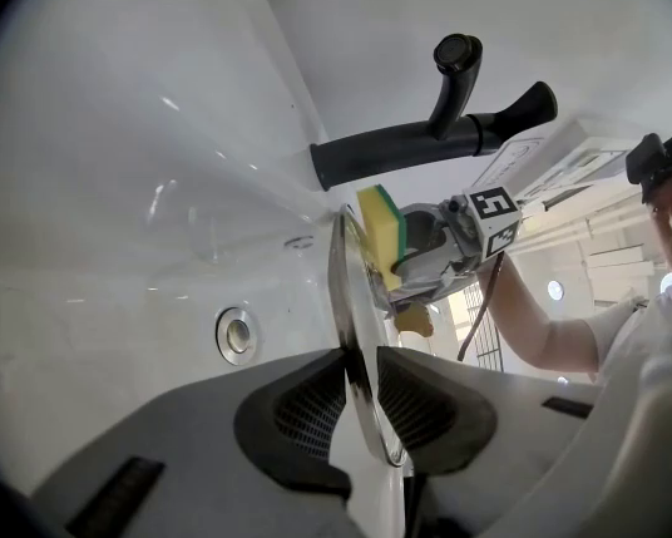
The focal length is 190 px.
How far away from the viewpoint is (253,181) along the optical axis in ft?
0.240

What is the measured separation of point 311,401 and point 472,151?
8.45 inches

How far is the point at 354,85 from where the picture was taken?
0.134m

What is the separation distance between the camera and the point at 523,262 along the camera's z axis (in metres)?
3.475

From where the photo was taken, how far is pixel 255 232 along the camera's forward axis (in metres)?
0.112

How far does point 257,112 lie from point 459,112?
0.410 feet

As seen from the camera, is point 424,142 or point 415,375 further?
point 424,142

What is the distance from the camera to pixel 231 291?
178mm

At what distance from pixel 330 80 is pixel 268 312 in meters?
0.257

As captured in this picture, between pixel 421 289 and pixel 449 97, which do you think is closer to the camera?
pixel 449 97

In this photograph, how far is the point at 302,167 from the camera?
11.9 centimetres

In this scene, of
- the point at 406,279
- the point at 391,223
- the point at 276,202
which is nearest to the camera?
the point at 276,202

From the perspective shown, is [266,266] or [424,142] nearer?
[424,142]

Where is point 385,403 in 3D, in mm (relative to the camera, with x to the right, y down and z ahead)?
(27, 79, 97)

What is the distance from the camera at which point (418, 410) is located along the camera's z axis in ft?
0.226

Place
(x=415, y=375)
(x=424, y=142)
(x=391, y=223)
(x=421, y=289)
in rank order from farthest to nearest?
(x=421, y=289) > (x=391, y=223) > (x=424, y=142) > (x=415, y=375)

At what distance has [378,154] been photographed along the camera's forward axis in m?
0.133

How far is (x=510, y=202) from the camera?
0.182 m

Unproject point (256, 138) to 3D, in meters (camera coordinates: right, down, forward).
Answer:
(-0.037, -0.057, 0.071)

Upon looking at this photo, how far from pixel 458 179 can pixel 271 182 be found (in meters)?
0.489

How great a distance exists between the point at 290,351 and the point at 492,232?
307mm

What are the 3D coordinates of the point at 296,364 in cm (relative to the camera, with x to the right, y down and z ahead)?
(-2.0, 4.7, 8.8)

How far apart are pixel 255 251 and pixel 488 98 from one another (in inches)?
13.80
